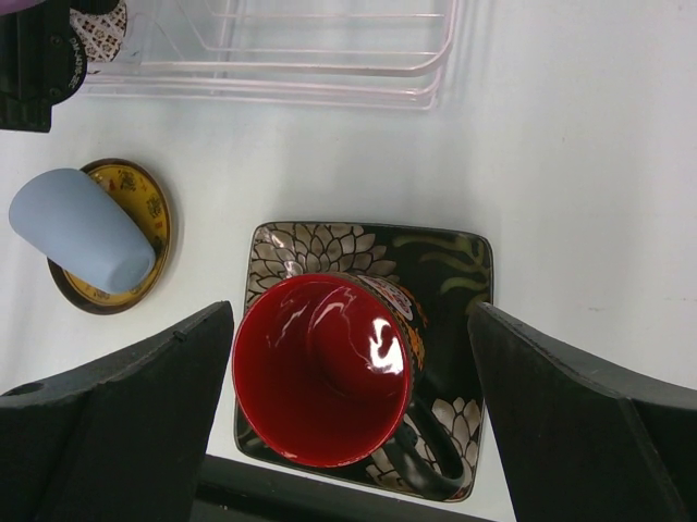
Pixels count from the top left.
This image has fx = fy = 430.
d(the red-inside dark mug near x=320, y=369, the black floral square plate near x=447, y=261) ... 0.12 m
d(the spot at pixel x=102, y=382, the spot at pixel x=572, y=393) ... 0.09 m
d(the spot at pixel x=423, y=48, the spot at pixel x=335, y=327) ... 0.23 m
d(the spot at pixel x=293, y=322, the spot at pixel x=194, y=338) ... 0.17 m
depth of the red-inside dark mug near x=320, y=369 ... 0.32 m
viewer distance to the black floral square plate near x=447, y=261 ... 0.31 m
